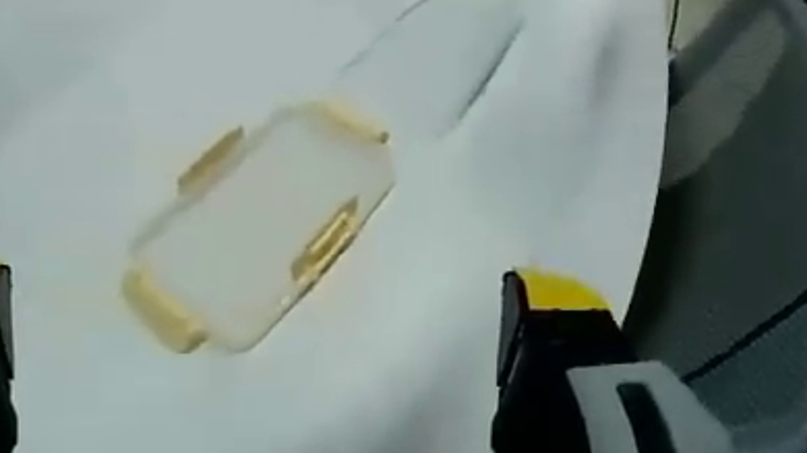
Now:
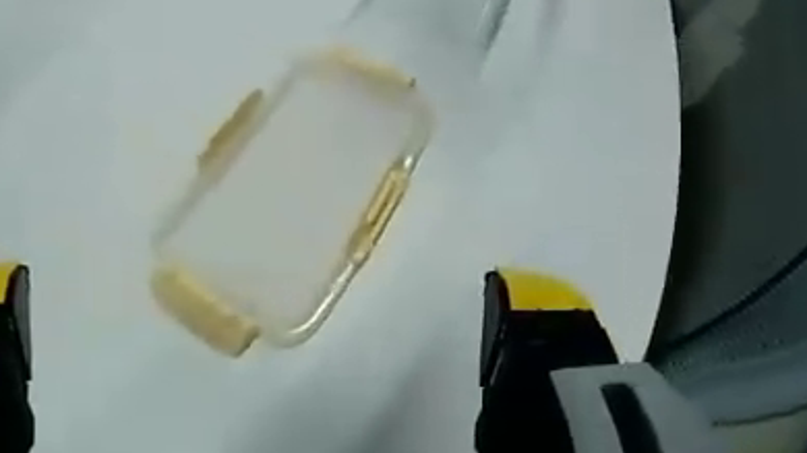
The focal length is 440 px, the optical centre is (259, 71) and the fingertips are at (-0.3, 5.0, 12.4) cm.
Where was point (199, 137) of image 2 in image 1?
[186, 162]
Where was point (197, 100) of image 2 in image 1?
[191, 130]
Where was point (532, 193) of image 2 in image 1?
[482, 248]
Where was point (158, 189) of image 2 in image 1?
[144, 200]
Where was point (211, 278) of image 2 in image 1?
[170, 284]
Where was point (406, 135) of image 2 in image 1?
[371, 182]
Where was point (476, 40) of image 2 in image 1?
[456, 104]
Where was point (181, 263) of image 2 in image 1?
[147, 268]
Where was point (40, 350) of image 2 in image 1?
[23, 347]
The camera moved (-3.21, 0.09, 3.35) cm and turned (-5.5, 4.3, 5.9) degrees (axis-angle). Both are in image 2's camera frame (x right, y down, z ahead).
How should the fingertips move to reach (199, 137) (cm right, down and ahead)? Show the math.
Same point in image 1: (186, 162)
Lens distortion: small
Corrected for the turn = (186, 162) rotated by (5.5, -4.3, -5.9) degrees = (161, 128)
Disparity in x = 161 - 199 = -38 px
Pixels from centre = 161 - 259 = -98 px
Depth = (focal length · move right - pixels from centre · move ahead) / disparity = (440 · (-3.21) - (-98) · 3.35) / (-38) = (-1412.4 - (-328.3)) / (-38) = -1084.1 / (-38) = 28.5 cm
Right of the camera = (x - centre x) · depth / focal length = (199 - 259) · 28.5 / 440 = -3.9 cm
Down from the camera = (y - centre y) · depth / focal length = (137 - 71) · 28.5 / 440 = 4.3 cm
Offset = (right, down, depth) - fingertips = (-3.9, 4.3, 28.5) - (-0.3, 5.0, 12.4) = (-3.6, -0.7, 16.1) cm
Would the fingertips close on that exact spot? no
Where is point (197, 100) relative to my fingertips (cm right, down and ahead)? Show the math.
Same point in image 1: (191, 130)
Lens distortion: small
Corrected for the turn = (191, 130) rotated by (5.5, -4.3, -5.9) degrees = (162, 96)
Disparity in x = 162 - 197 = -35 px
Pixels from centre = 162 - 259 = -97 px
Depth = (focal length · move right - pixels from centre · move ahead) / disparity = (440 · (-3.21) - (-97) · 3.35) / (-35) = (-1412.4 - (-324.95)) / (-35) = -1087.45 / (-35) = 31.1 cm
Right of the camera = (x - centre x) · depth / focal length = (197 - 259) · 31.1 / 440 = -4.4 cm
Down from the camera = (y - centre y) · depth / focal length = (100 - 71) · 31.1 / 440 = 2.0 cm
Offset = (right, down, depth) - fingertips = (-4.4, 2.0, 31.1) - (-0.3, 5.0, 12.4) = (-4.1, -3.0, 18.7) cm
Would the fingertips close on that exact spot? no
